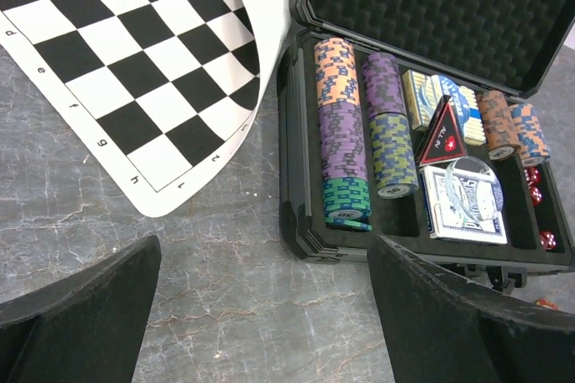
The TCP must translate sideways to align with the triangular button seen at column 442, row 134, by 16.2 centimetres right.
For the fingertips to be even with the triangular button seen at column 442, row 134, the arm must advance 17.3 centimetres.
